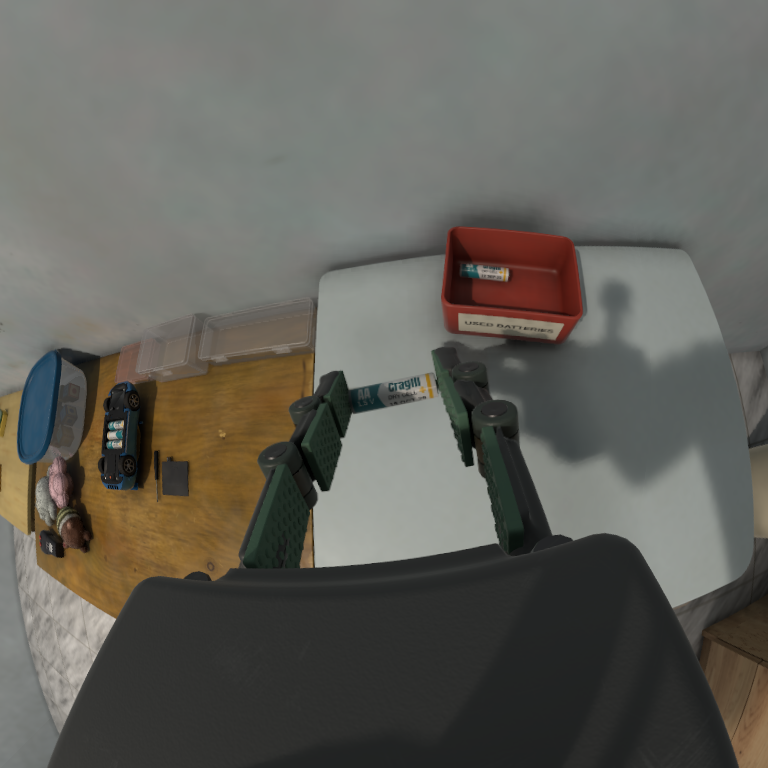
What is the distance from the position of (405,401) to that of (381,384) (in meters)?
0.016

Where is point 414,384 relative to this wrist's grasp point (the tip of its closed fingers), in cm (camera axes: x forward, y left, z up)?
(1.1, -1.3, 0.6)

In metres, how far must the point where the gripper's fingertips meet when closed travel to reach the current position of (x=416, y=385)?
0.018

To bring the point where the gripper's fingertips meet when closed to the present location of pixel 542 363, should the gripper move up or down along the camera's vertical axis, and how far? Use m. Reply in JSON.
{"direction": "up", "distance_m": 0.025}

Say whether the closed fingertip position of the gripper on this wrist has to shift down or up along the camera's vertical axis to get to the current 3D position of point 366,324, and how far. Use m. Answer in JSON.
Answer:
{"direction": "up", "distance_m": 0.066}

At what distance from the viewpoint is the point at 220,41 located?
11.8 cm

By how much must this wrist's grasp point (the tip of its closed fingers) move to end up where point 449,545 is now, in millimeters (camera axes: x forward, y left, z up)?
(90, -52, -130)

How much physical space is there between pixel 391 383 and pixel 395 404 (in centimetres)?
1.2

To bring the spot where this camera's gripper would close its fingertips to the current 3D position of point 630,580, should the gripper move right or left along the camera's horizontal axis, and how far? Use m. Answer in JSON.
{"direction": "right", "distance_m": 0.028}

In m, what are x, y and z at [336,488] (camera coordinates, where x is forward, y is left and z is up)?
(0.294, 0.043, -0.094)

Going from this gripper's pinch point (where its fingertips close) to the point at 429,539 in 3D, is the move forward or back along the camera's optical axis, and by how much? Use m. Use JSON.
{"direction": "forward", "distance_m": 0.095}

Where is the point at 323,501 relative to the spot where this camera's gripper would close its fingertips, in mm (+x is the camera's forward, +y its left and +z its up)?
(123, 58, -101)

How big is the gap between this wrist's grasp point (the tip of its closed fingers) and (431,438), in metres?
0.133

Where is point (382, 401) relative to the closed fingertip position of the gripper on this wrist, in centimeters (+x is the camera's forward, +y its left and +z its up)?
(1.3, 0.4, -0.3)

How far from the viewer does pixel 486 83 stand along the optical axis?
0.164 meters

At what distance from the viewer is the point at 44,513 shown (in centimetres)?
44.2

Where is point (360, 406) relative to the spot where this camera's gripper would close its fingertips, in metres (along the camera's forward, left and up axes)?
(0.015, 0.016, -0.006)

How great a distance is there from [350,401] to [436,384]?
1.87 inches

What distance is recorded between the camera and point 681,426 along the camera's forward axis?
23.9 centimetres

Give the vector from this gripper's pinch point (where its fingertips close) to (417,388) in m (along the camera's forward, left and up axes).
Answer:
(0.010, -0.014, 0.004)
